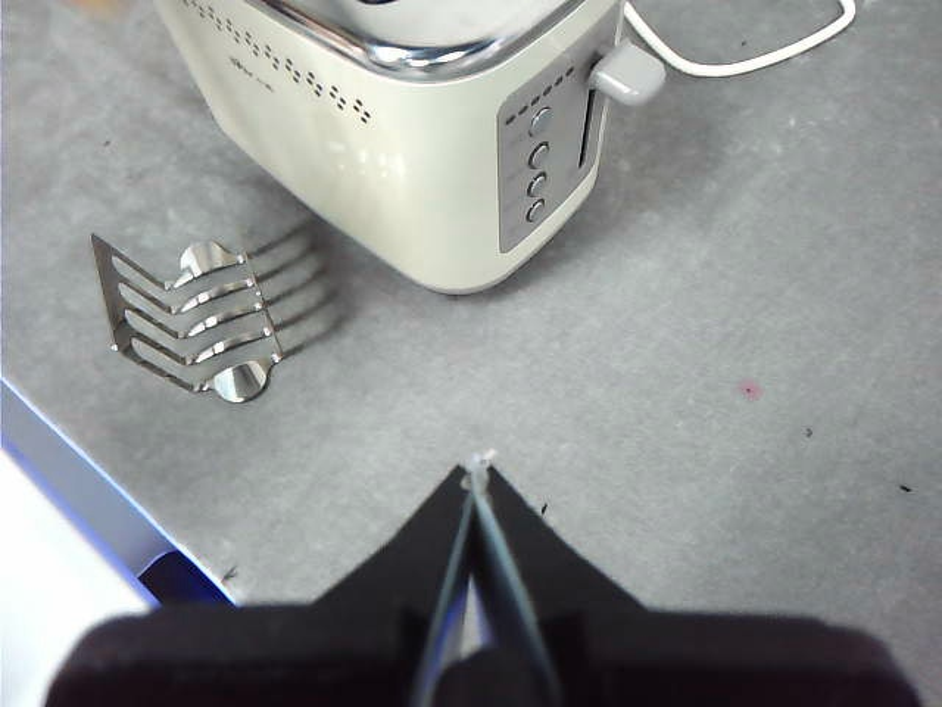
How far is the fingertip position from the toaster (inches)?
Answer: 7 inches
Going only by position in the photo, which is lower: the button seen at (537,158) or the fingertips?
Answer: the fingertips
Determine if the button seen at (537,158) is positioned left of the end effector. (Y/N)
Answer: N
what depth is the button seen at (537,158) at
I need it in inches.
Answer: 13 inches
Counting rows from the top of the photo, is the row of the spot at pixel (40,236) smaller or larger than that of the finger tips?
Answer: smaller
